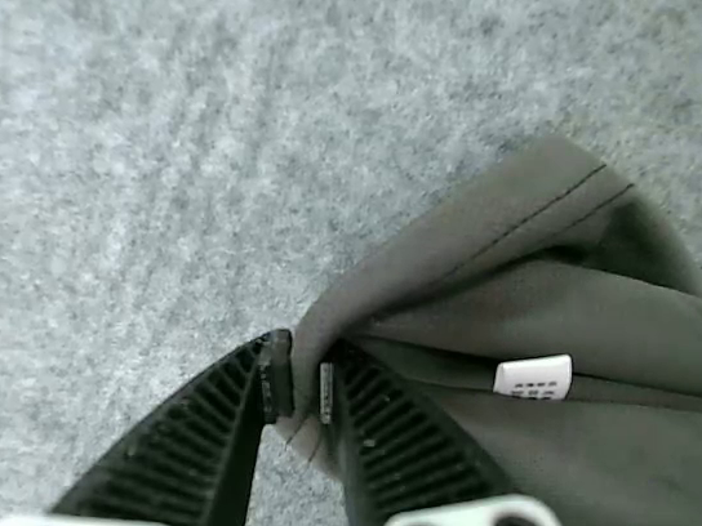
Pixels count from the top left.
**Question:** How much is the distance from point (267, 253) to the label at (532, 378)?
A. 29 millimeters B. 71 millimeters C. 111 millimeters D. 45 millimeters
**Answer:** B

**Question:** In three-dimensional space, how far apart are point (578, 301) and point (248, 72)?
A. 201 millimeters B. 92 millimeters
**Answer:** B

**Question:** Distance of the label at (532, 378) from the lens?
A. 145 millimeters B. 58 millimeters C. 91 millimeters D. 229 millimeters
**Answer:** A

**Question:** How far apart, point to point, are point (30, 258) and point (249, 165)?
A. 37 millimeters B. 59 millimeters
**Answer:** B

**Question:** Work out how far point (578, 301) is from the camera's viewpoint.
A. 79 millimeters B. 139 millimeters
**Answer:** B

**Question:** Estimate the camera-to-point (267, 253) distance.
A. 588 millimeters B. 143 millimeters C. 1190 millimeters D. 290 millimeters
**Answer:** B

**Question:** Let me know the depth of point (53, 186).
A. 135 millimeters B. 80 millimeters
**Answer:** A

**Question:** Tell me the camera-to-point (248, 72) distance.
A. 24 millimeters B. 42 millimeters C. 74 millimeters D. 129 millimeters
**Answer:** D

